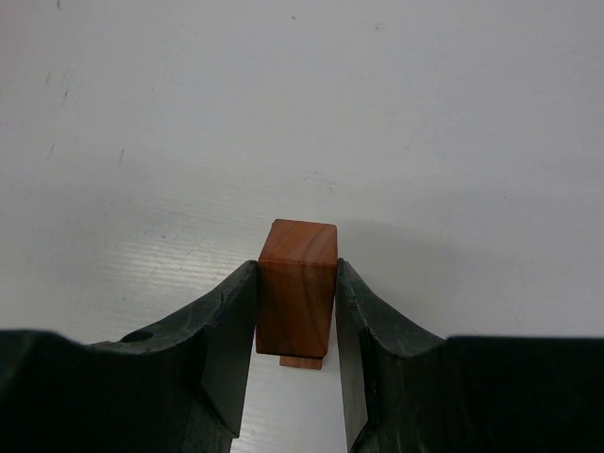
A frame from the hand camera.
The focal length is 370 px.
* **left/right shift for the dark brown notched block at x=298, y=257 (millimeters):** 1 right
